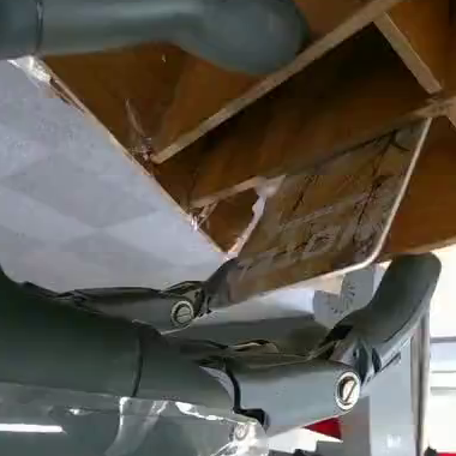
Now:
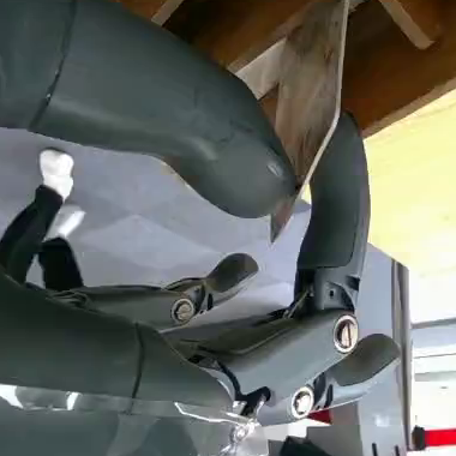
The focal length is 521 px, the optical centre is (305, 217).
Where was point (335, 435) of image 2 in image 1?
[345, 452]
